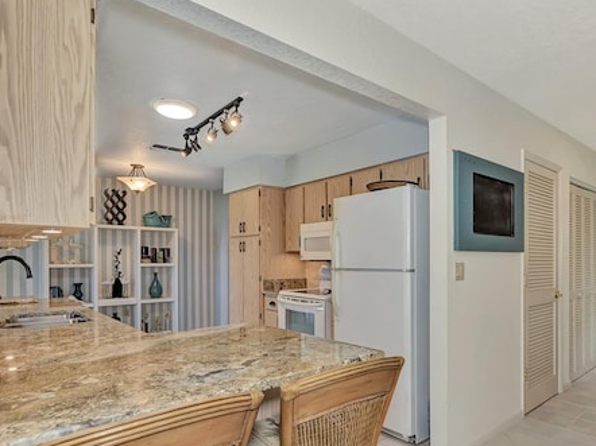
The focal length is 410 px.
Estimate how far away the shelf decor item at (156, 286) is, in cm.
539.1
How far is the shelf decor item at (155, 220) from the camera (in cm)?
536.7
